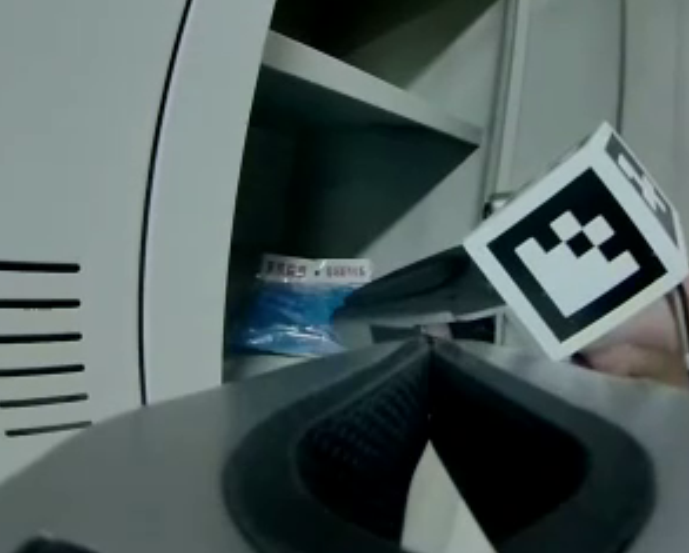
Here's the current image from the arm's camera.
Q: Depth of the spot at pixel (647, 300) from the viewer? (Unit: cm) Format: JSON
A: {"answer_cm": 11}
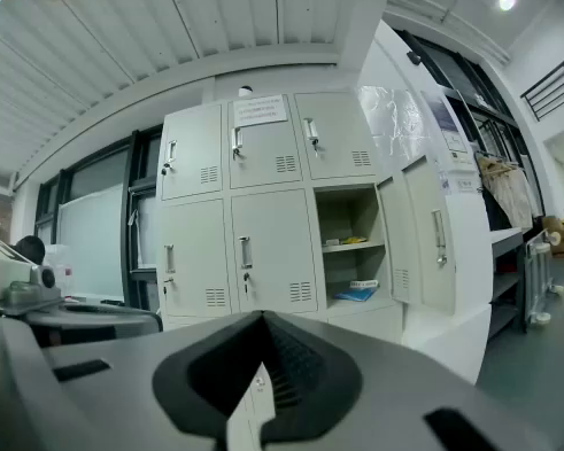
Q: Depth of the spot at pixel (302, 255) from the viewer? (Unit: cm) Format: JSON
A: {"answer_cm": 57}
